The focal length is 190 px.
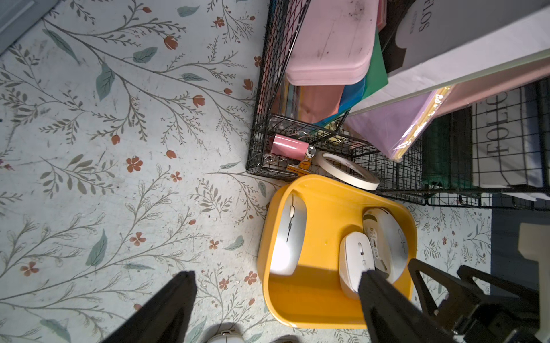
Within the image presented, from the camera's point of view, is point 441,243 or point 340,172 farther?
point 441,243

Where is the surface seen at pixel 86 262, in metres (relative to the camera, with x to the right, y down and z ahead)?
(-0.198, 0.091, 0.202)

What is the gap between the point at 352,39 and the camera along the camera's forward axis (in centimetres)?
17.8

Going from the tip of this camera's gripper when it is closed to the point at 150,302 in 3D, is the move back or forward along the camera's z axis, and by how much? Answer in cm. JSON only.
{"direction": "back", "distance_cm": 2.3}

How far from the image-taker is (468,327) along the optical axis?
0.587ft

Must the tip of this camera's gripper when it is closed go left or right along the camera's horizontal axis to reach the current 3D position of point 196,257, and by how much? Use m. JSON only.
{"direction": "left", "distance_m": 0.098}

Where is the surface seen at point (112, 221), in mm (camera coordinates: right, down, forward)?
(-179, 53, 213)

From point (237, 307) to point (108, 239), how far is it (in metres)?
0.172

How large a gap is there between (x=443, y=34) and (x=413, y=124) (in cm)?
7.6

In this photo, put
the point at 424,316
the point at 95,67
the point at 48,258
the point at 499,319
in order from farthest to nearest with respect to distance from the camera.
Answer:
the point at 95,67
the point at 48,258
the point at 499,319
the point at 424,316

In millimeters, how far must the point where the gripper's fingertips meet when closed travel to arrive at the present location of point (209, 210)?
177

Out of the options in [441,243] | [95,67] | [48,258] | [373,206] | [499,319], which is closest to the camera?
[499,319]

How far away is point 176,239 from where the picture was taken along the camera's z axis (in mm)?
234

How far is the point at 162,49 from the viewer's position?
0.796 ft

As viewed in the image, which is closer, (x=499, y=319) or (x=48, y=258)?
(x=499, y=319)

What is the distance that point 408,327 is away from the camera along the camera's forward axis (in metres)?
0.062

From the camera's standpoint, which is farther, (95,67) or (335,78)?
(95,67)

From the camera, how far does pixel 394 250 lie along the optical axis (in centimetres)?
28.6

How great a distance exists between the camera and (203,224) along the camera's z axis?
24.7cm

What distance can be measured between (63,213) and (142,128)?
0.365 feet

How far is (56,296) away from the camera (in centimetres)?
19.2

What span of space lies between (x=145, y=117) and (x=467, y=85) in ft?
1.095

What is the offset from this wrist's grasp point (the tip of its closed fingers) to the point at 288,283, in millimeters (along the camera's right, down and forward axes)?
(20, 101, 180)

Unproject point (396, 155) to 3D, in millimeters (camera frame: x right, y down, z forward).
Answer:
(135, -16, 214)

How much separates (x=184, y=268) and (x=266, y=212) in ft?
0.398

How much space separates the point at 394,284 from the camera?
30.6 centimetres

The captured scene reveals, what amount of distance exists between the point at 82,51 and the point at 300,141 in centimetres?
26.7
